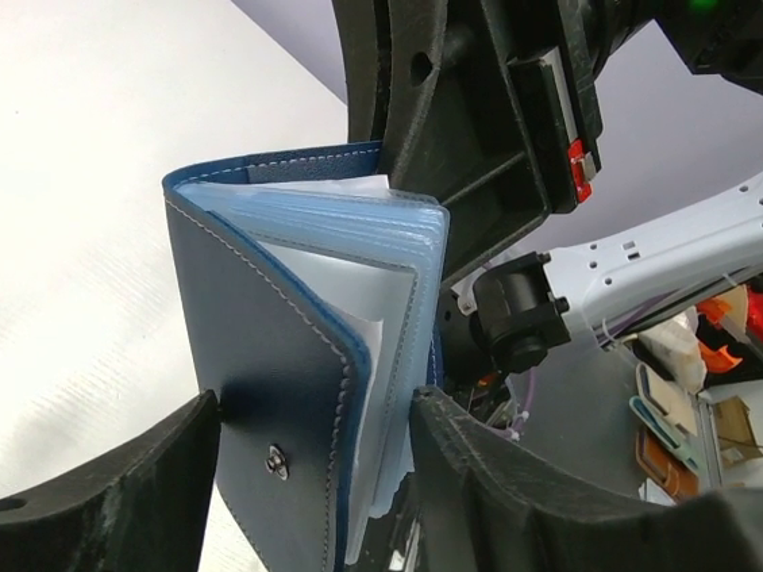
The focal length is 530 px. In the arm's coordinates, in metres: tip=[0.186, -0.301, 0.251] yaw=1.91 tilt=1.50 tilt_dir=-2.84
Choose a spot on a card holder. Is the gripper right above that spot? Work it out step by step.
Card holder: at (309, 467)
Going straight down, the gripper lands at: (119, 555)
Gap right in the image ≈ -0.011 m, ignoring height (the point only appears right of the landing spot because of the viewpoint)
Gap up in the image ≈ -0.028 m, ignoring height (the point only appears above the landing spot because of the viewpoint)
Image right, in the arm's axes = (cos(yaw), sin(yaw)) = (cos(1.91), sin(1.91)) = (-0.333, 0.943)
Image up, in the arm's axes = (-sin(yaw), cos(yaw)) = (-0.943, -0.333)
Move = gap right × image right + gap up × image up = -0.011 × (-0.333, 0.943) + (-0.028) × (-0.943, -0.333) = (0.030, -0.001) m
New position = tip + move = (0.186, -0.301) + (0.030, -0.001) = (0.216, -0.302) m
Distance to move = √(0.030² + (-0.001)²) = 0.030 m
Lined up (within 0.02 m)? 0.030 ≥ 0.02, so no
